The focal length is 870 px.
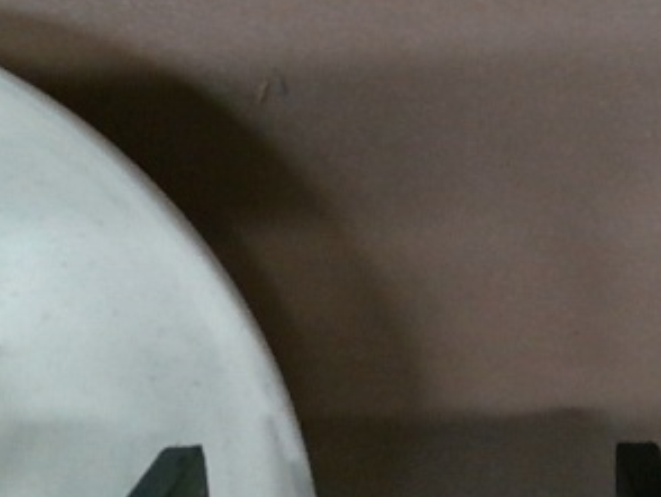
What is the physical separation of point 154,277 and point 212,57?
0.042 metres

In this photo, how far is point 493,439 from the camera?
173mm

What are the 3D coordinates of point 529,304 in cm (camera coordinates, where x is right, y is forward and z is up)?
(3.8, 16.3, -1.1)

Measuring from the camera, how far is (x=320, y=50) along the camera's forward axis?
16.0 cm

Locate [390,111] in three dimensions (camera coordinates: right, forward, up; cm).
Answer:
(1.1, 16.0, 2.5)

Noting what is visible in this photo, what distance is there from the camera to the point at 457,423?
17.4 centimetres

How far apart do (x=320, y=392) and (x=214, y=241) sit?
0.037m

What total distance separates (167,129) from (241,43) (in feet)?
0.074

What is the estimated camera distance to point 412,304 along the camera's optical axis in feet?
0.555

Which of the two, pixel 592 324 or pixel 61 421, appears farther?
pixel 61 421

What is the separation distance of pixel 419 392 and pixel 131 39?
0.287ft

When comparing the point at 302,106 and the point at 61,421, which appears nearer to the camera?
the point at 302,106

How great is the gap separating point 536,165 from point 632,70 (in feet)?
0.080

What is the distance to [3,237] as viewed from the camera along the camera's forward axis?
179 millimetres

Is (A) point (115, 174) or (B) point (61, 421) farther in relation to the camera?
(B) point (61, 421)

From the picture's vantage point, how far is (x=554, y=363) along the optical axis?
0.165 metres

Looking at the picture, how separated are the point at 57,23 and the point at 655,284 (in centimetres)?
12.3

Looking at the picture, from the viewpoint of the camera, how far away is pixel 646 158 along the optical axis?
0.149 metres

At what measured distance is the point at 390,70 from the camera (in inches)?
6.20

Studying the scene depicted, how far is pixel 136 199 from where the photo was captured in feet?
0.520

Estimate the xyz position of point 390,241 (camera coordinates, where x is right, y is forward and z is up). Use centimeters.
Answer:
(1.2, 16.7, 0.1)
